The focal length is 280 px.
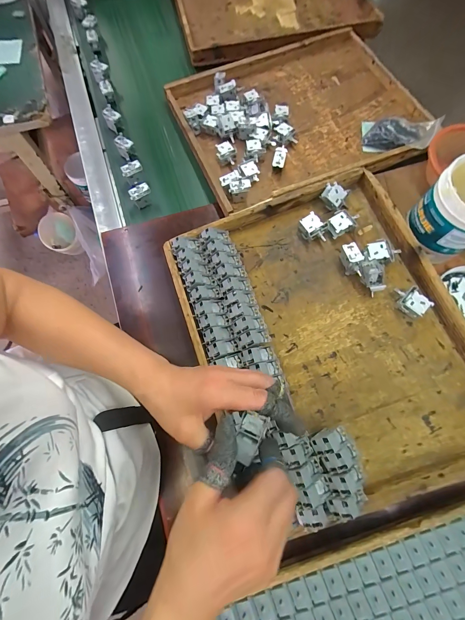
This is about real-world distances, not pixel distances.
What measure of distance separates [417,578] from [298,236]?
1.689ft

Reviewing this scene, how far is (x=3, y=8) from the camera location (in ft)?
2.178

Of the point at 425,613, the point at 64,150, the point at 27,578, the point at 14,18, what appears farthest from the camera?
the point at 64,150

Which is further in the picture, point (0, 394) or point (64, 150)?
point (64, 150)

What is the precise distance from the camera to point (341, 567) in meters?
0.364

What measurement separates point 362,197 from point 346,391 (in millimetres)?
343

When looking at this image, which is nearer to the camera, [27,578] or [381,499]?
[27,578]

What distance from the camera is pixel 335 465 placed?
0.363 metres

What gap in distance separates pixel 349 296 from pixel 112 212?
1.598ft

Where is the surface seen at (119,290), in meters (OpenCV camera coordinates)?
(-0.207, -0.036, 0.512)

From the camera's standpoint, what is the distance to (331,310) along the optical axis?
464mm

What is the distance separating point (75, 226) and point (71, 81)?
0.374m

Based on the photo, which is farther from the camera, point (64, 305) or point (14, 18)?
point (14, 18)

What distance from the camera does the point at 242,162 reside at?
0.567 meters

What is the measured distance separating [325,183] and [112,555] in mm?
612

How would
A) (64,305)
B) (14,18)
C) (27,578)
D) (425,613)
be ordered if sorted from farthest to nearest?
1. (14,18)
2. (425,613)
3. (64,305)
4. (27,578)

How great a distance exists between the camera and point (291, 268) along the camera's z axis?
19.45 inches

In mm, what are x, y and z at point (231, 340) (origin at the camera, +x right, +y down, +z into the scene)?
(-1, 50, 450)

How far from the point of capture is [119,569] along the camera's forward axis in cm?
33.7

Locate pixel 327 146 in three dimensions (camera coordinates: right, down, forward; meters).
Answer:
(0.201, -0.348, 0.591)

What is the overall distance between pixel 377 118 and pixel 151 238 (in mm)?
555

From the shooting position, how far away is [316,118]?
61.4 cm

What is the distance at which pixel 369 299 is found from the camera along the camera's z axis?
1.500ft
